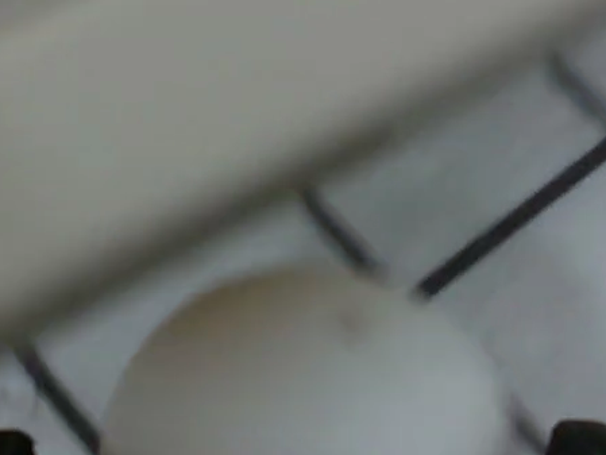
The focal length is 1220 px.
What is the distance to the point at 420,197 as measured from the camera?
0.162 metres

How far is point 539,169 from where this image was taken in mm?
166

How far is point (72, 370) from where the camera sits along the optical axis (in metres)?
0.147

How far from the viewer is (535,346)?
6.12 inches

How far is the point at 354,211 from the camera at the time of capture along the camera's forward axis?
161 mm

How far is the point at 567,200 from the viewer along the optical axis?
0.539 feet

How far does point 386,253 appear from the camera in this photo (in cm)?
15.9

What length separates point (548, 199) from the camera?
0.539 feet
